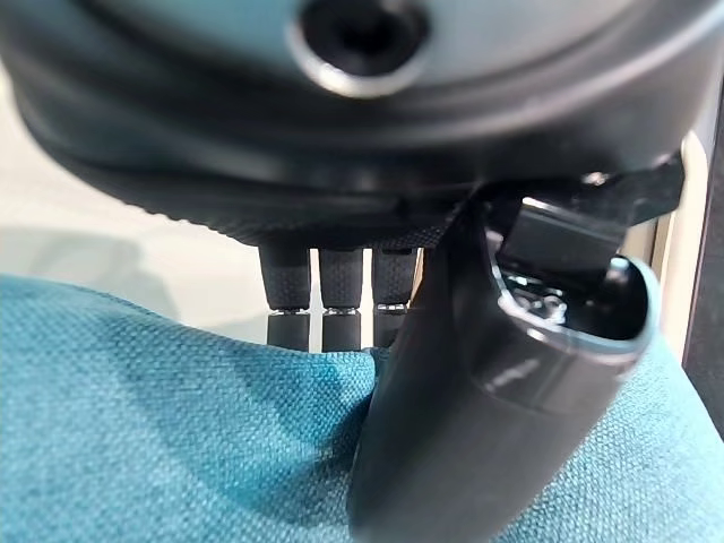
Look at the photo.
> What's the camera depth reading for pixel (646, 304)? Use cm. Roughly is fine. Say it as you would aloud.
Six centimetres.
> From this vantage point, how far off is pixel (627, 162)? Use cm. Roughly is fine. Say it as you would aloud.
Six centimetres.
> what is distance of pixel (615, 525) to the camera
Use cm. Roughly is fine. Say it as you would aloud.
Eight centimetres.
